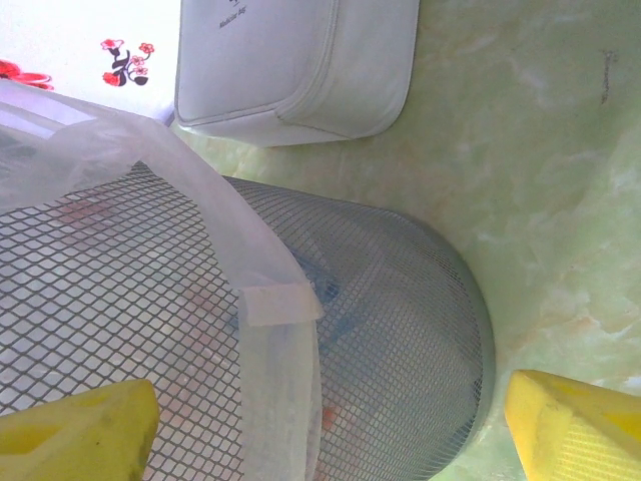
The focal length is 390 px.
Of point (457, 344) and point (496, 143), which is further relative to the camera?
point (496, 143)

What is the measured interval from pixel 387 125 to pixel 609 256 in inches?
7.05

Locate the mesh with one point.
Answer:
[401,330]

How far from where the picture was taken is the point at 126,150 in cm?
12.7

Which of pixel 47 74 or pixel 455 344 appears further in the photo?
pixel 47 74

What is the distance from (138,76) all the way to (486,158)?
56.6 cm

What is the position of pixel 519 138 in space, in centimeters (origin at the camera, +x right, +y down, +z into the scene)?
(12.1, -6.3, 24.0)

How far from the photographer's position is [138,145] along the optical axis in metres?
0.127

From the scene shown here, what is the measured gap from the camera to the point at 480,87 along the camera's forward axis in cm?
25.9

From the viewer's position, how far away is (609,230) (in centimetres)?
20.5

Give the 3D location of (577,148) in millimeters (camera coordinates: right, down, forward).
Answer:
(142, -52, 216)

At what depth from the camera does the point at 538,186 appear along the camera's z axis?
232mm

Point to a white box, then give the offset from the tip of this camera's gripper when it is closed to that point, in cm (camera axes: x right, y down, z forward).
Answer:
(300, 61), offset (-1.7, -15.7, 16.8)

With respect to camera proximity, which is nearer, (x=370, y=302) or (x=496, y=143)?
(x=370, y=302)

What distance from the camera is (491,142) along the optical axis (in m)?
0.253

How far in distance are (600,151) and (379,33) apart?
0.521ft

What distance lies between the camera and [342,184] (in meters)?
0.360

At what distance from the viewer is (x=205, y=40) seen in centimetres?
37.1

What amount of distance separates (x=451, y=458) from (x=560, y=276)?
0.436 feet
